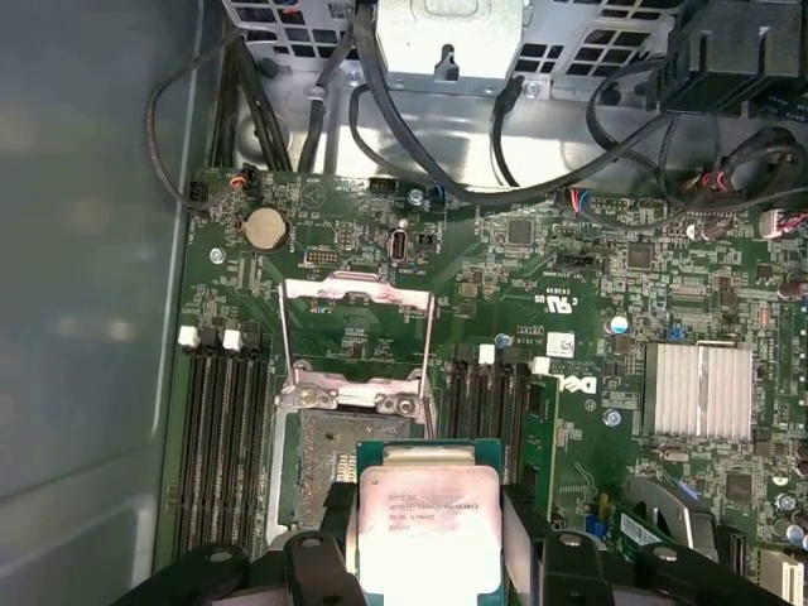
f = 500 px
Operator: Identify the silver heatsink and give its position relative to the camera as x, y, z in meters, using the axes x right, y down, z forward.
Robot: (0.134, 0.034, 0.225)
Operator: Provide the 3D position vector of the white sticker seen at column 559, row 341 in the camera's frame, axes x right, y down, z forward, in meters.
Robot: (0.076, 0.016, 0.239)
Operator: From the gripper camera's point of view, where exactly is the chip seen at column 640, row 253? Please answer with x, y, z in meters using the axes x right, y down, z forward.
Robot: (0.116, -0.027, 0.241)
